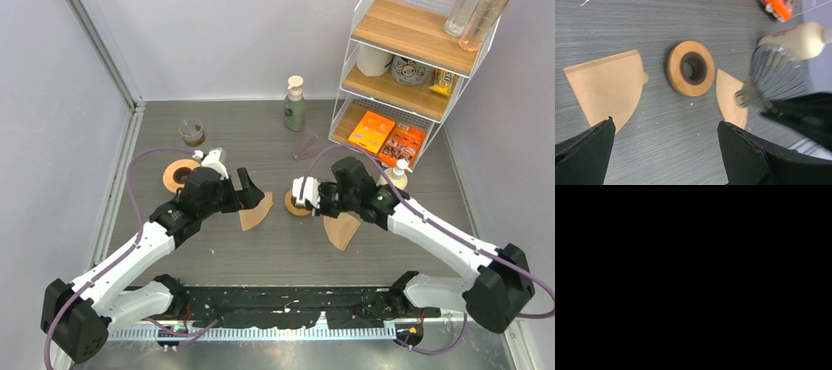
The dripper at (777, 76) lies to the gripper's right.
In camera coordinates, the dripper at (777, 76) has a depth of twenty-three centimetres.
